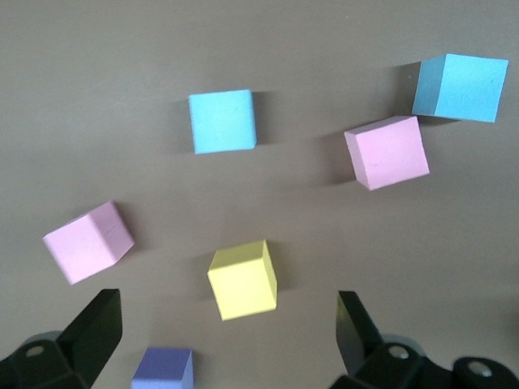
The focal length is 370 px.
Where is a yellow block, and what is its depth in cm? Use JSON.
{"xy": [241, 279], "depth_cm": 39.8}
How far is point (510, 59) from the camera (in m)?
0.40
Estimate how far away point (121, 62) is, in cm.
42.2
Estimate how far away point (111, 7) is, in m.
0.41
